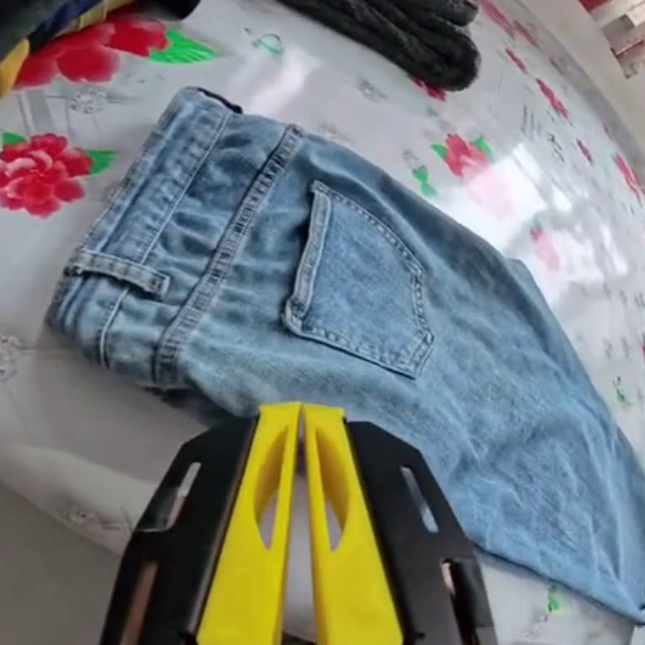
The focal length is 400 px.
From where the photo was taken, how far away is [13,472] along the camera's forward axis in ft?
0.736

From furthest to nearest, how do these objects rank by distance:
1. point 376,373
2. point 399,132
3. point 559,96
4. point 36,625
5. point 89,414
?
point 559,96 → point 36,625 → point 399,132 → point 376,373 → point 89,414

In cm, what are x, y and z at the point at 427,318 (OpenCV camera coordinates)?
(11.0, -0.6, 41.8)

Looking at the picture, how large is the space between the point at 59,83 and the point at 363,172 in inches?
12.89

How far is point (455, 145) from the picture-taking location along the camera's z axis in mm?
642

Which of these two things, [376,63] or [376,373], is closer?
[376,373]

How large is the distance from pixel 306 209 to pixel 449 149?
1.324 feet

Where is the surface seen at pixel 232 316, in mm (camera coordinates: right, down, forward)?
(-59, -5, 265)

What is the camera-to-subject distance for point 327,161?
0.377m

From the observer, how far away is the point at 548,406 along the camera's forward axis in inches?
19.27

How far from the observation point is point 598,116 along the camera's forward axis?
157.8 cm

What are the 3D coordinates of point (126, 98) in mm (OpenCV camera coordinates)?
(-193, -239, 359)

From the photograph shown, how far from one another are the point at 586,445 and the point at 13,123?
0.816m

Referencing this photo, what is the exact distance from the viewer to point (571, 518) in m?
0.476

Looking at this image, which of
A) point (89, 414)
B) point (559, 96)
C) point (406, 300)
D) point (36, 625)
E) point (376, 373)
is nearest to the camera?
point (89, 414)

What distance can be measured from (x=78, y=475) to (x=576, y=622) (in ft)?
2.353

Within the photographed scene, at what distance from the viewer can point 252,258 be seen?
0.978 ft

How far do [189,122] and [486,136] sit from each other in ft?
2.060

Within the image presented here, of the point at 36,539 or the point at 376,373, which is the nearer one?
the point at 376,373

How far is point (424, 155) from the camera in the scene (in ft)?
1.898

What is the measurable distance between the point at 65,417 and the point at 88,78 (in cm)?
34.7

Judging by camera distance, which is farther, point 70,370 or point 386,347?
point 386,347

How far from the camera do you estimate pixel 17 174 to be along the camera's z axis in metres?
0.280
